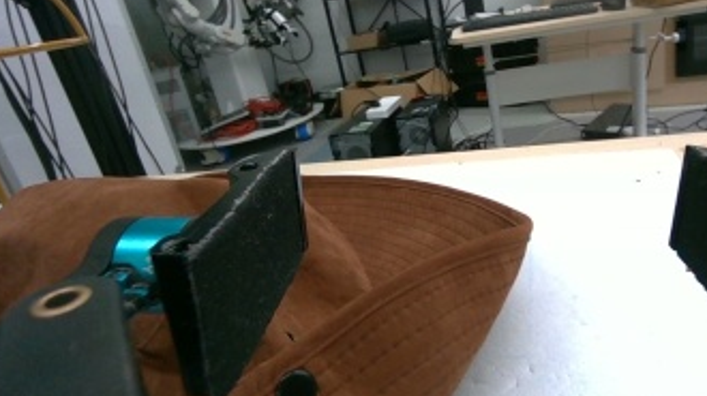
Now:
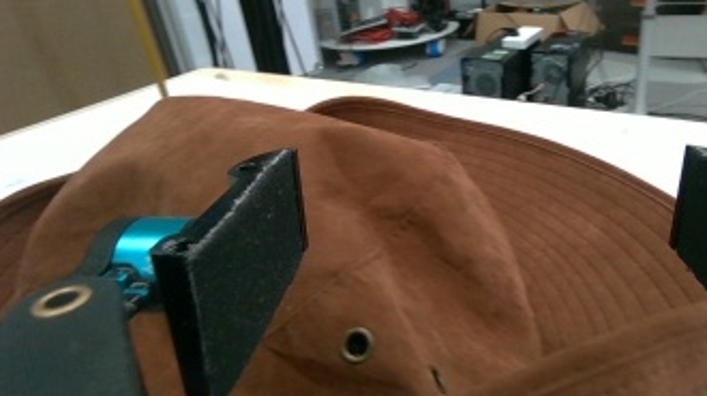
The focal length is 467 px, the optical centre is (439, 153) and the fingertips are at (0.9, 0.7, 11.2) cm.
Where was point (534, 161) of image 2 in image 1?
[380, 197]
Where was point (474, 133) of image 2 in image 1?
[328, 185]
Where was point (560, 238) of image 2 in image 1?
[406, 250]
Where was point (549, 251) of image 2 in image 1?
[398, 261]
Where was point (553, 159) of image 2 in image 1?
[395, 192]
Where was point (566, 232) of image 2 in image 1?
[410, 244]
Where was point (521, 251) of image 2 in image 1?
[375, 266]
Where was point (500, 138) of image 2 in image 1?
[350, 184]
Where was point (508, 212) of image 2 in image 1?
[363, 242]
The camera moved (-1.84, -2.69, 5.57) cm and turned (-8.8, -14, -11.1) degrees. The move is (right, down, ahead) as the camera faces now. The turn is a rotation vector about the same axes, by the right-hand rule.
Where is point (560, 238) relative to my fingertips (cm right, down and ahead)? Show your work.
Match in image 1: (406, 250)
Lens distortion: small
With the camera's turn undone = (406, 250) rotated by (8.8, 14, 11.1) degrees = (509, 181)
Parallax in y = 181 - 238 = -57 px
Pixels from centre = 181 - 153 = 28 px
Depth = (focal length * move down - pixels from centre * move ahead) / parallax = (467 * (-2.69) - 28 * 5.57) / (-57) = (-1256.23 - 155.96) / (-57) = -1412.19 / (-57) = 24.8 cm
Right of the camera = (x - centre x) * depth / focal length = (560 - 439) * 24.8 / 467 = 6.4 cm
Down from the camera = (y - centre y) * depth / focal length = (238 - 153) * 24.8 / 467 = 4.5 cm
From the fingertips = (right, down, depth) - fingertips = (6.4, 4.5, 24.8) - (0.9, 0.7, 11.2) = (5.5, 3.8, 13.6) cm
Would closing now pinch that exact spot? no
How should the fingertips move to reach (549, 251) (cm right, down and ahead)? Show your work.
Match in image 1: (398, 261)
Lens distortion: small
With the camera's turn undone = (398, 261) rotated by (8.8, 14, 11.1) degrees = (499, 189)
Parallax in y = 189 - 251 = -62 px
Pixels from centre = 189 - 153 = 36 px
Depth = (focal length * move down - pixels from centre * move ahead) / parallax = (467 * (-2.69) - 36 * 5.57) / (-62) = (-1256.23 - 200.52) / (-62) = -1456.75 / (-62) = 23.5 cm
Right of the camera = (x - centre x) * depth / focal length = (549 - 439) * 23.5 / 467 = 5.5 cm
Down from the camera = (y - centre y) * depth / focal length = (251 - 153) * 23.5 / 467 = 4.9 cm
From the fingertips = (right, down, depth) - fingertips = (5.5, 4.9, 23.5) - (0.9, 0.7, 11.2) = (4.6, 4.2, 12.3) cm
Would closing now pinch that exact spot? no
